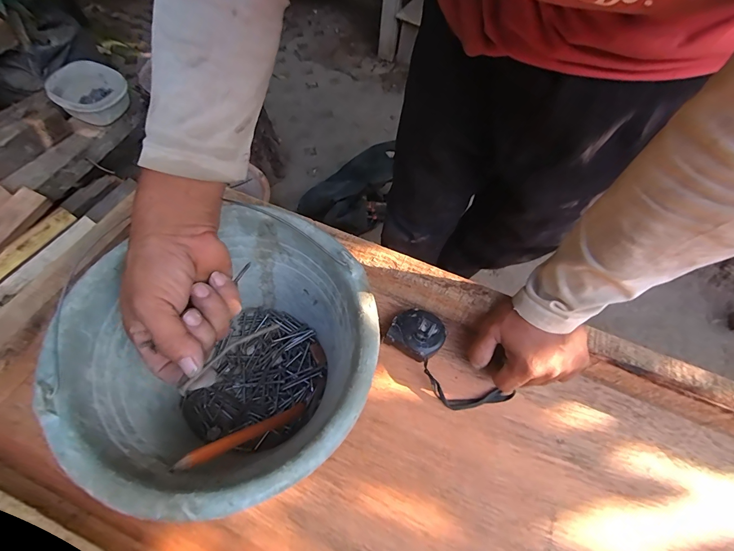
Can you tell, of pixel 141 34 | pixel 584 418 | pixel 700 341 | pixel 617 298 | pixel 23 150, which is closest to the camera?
pixel 617 298

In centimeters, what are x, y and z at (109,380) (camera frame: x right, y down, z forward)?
(-21.3, 8.7, 28.2)

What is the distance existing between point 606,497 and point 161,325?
0.474 meters

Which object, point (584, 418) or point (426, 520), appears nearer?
point (426, 520)

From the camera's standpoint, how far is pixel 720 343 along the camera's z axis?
100.2 centimetres

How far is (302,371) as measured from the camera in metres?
0.394

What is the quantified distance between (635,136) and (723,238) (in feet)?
0.764

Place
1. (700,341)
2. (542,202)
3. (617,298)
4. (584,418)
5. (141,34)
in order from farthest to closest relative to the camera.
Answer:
(141,34)
(700,341)
(542,202)
(584,418)
(617,298)

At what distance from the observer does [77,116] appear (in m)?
0.920

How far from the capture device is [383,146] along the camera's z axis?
110.9 cm

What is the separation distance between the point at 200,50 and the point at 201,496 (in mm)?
304

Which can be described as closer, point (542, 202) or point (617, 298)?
point (617, 298)

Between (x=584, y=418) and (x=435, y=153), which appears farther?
(x=435, y=153)

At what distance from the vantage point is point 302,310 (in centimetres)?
41.3

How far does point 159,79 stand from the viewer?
25.4cm

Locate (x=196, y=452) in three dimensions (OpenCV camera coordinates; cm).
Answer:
(-13.1, 13.5, 26.1)

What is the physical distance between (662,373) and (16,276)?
115.5 cm

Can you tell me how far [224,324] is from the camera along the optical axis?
11.61 inches

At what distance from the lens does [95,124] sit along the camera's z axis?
947 millimetres

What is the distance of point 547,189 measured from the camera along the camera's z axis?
494mm

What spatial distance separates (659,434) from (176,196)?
1.890 ft

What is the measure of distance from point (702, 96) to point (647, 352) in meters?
0.296

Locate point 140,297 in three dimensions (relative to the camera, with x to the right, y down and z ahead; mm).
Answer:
(-163, 16, 246)
